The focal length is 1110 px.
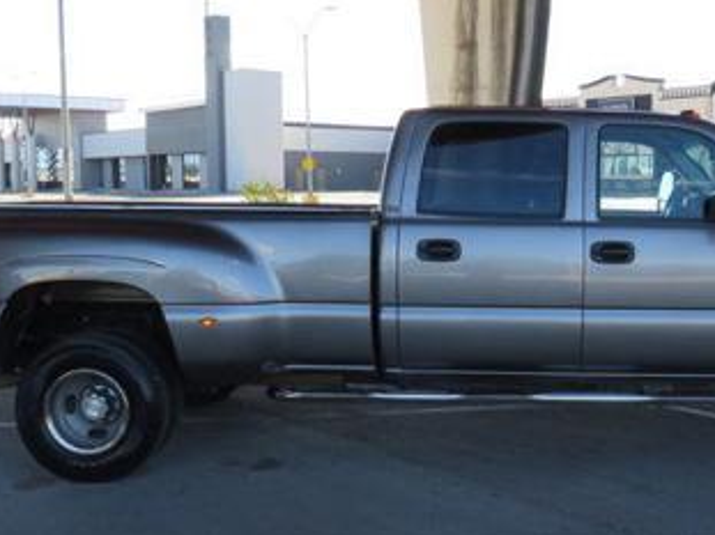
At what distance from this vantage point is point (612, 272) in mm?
5925

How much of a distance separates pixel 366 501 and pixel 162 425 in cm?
127

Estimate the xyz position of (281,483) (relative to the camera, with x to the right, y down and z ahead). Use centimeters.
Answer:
(-41, 118, 609)

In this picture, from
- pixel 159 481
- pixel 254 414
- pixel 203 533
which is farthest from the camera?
pixel 254 414

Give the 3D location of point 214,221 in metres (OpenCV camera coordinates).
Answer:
(-0.78, -0.25, 6.19)

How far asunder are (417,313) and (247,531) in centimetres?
152

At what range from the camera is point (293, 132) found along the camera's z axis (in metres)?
73.4

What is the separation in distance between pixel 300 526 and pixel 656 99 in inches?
2137

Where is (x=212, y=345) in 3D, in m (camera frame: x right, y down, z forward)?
(-0.79, 0.43, 6.14)

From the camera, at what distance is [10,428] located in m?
7.63

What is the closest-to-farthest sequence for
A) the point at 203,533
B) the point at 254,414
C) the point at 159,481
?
1. the point at 203,533
2. the point at 159,481
3. the point at 254,414

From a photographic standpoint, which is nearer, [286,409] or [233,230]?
[233,230]

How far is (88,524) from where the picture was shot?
545 centimetres

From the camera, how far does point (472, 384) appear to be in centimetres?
617

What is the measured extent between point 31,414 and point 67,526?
3.10 feet

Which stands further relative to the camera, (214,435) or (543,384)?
(214,435)

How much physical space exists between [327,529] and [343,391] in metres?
1.15

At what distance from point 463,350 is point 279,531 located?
4.86 feet

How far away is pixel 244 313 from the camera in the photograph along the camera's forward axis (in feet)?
20.0

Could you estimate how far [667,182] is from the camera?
605 centimetres

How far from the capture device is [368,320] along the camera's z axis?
20.0 feet

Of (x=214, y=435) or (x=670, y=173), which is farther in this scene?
(x=214, y=435)

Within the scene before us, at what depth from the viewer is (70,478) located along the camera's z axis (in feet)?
20.3
